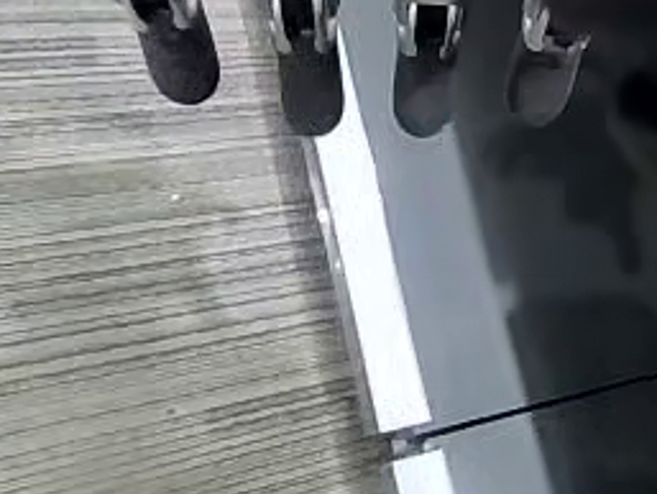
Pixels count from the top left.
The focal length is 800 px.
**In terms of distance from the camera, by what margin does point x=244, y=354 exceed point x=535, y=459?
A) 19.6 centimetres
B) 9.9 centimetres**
B) 9.9 centimetres

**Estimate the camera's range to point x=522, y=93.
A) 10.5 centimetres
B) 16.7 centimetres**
B) 16.7 centimetres

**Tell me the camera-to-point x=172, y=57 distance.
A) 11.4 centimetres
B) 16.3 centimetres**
B) 16.3 centimetres

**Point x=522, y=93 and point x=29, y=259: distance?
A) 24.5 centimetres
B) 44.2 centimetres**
B) 44.2 centimetres

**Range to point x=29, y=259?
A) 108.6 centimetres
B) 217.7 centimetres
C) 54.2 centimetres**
C) 54.2 centimetres

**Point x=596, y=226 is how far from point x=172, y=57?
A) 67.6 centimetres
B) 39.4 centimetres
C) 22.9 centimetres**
B) 39.4 centimetres

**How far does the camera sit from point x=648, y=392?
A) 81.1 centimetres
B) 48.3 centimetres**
B) 48.3 centimetres

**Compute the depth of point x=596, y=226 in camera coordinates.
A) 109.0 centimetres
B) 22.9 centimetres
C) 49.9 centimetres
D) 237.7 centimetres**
C) 49.9 centimetres

